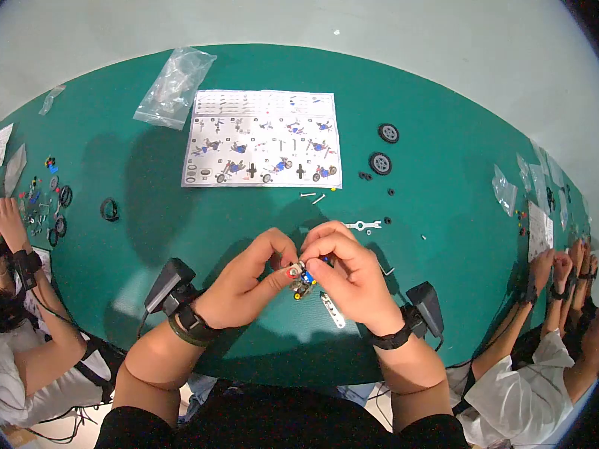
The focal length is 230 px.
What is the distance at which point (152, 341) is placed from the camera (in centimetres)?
21.1

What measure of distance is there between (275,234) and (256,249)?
0.078 ft

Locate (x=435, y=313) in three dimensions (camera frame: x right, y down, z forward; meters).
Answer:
(0.159, 0.102, 0.220)

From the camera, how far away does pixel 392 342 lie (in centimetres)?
22.8

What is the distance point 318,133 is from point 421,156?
0.19 meters

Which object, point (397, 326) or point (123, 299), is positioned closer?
point (397, 326)

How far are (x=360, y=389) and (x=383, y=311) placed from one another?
34.5 cm

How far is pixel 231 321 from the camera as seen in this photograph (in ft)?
0.68

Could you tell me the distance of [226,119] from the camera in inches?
12.52

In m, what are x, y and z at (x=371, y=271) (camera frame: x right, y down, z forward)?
(0.071, 0.046, 0.216)

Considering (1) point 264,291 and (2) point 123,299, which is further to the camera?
(2) point 123,299

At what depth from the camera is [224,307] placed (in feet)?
0.66

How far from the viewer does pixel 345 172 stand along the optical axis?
13.02 inches

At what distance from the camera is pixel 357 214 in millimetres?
326

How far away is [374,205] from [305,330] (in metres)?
0.20

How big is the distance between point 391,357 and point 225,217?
28.7cm

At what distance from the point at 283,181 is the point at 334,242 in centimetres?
13.2

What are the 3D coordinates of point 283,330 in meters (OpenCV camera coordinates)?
(-0.019, 0.145, 0.294)

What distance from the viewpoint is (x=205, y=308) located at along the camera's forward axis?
20.8cm

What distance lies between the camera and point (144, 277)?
0.28 meters
